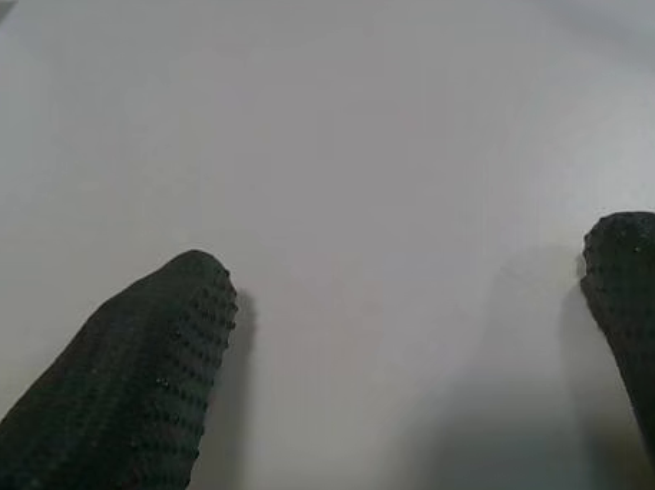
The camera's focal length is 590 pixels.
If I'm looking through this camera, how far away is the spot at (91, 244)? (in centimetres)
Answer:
13.1 centimetres.
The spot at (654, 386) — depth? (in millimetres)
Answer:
That's 77 millimetres.
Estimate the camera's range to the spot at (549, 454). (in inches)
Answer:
3.5 inches from the camera.
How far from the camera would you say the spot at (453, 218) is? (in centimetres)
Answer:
Estimated at 12.1 centimetres.
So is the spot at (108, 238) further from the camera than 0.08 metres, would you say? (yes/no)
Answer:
Yes.
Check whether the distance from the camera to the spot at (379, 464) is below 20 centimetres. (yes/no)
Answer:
Yes.
